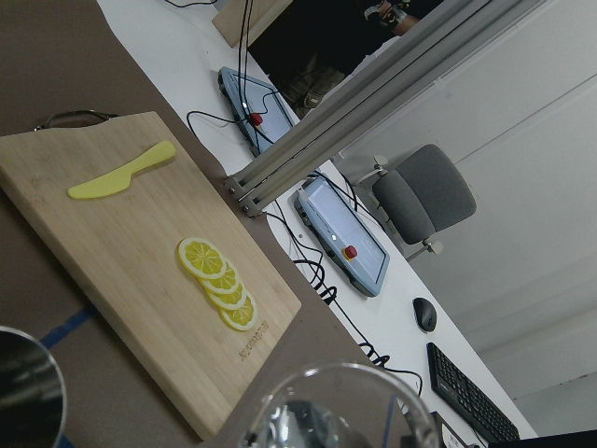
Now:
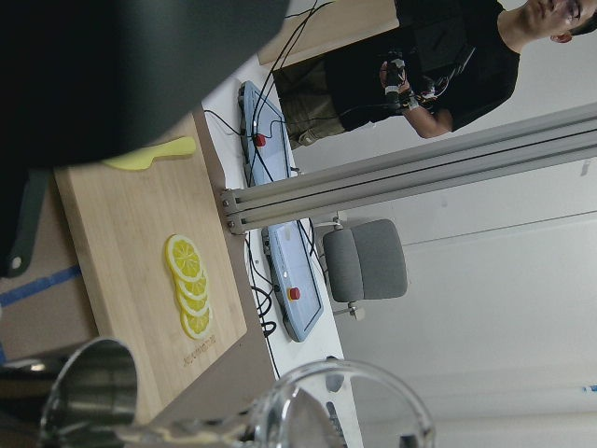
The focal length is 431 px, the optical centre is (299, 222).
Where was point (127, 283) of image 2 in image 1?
[147, 302]
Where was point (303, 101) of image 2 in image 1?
[292, 64]
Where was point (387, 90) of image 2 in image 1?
[366, 14]
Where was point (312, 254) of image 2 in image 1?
[358, 207]
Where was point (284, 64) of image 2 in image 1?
[251, 39]
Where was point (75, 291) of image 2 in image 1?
[97, 329]
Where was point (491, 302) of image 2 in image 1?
[570, 183]
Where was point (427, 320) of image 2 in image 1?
[510, 227]
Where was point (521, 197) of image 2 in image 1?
[561, 61]
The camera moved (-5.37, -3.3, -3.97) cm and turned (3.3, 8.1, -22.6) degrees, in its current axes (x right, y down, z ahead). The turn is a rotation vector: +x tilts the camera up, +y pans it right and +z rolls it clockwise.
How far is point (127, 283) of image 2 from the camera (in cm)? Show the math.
Same point in image 1: (147, 302)
Lens distortion: small
Corrected for the turn = (147, 302) rotated by (-3.3, -8.1, 22.6) degrees = (48, 251)
Parallax in x = 48 - 127 = -79 px
Pixels from centre = 48 - 299 = -251 px
Depth = (focal length × move right - pixels from centre × move ahead) / parallax = (431 × (-5.37) - (-251) × (-3.97)) / (-79) = (-2314.47 - 996.47) / (-79) = -3310.94 / (-79) = 41.9 cm
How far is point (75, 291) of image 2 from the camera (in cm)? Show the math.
Same point in image 1: (97, 329)
Lens distortion: small
Corrected for the turn = (97, 329) rotated by (-3.3, -8.1, 22.6) degrees = (-19, 258)
Parallax in x = -19 - 75 = -94 px
Pixels from centre = -19 - 299 = -318 px
Depth = (focal length × move right - pixels from centre × move ahead) / parallax = (431 × (-5.37) - (-318) × (-3.97)) / (-94) = (-2314.47 - 1262.46) / (-94) = -3576.93 / (-94) = 38.1 cm
